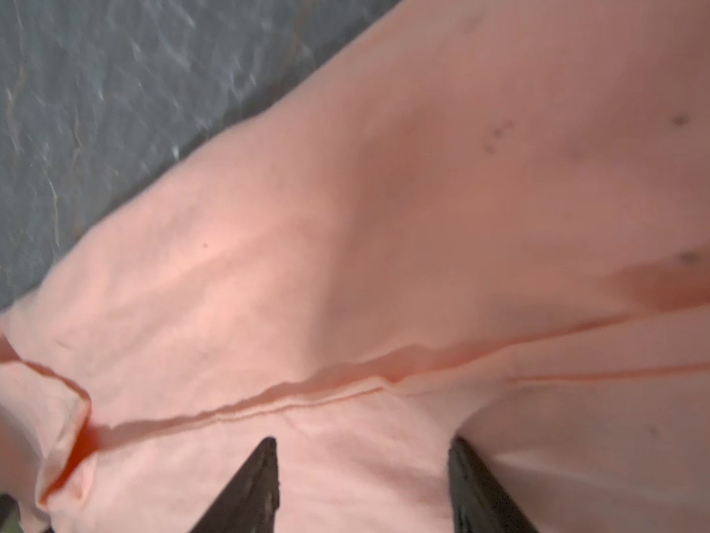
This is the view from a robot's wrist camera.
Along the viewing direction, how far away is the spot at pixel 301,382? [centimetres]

11.9 centimetres

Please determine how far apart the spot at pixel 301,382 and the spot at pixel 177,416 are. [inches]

3.1 inches

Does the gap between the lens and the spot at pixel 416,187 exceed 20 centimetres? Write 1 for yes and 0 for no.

0

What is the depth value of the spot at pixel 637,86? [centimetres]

6.3 centimetres

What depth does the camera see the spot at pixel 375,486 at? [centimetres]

11.1 centimetres

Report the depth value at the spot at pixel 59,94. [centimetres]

17.4 centimetres

